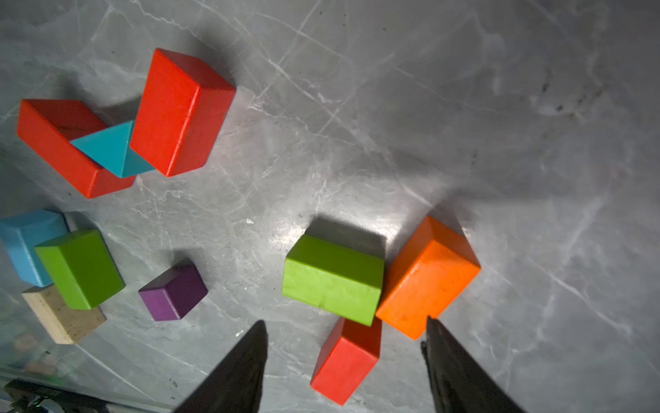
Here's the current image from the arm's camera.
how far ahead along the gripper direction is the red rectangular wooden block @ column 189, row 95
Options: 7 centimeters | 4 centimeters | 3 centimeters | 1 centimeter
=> 7 centimeters
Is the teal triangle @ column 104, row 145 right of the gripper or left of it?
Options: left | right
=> left
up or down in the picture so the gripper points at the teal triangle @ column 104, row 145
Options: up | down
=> up
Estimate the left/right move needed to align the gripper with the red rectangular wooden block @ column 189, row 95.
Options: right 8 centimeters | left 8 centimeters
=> left 8 centimeters
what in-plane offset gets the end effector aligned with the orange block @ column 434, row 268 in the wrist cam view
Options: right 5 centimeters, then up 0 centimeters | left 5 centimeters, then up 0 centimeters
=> right 5 centimeters, then up 0 centimeters
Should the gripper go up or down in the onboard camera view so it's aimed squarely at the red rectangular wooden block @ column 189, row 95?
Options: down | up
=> up
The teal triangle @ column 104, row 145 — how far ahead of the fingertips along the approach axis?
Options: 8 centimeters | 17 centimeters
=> 8 centimeters
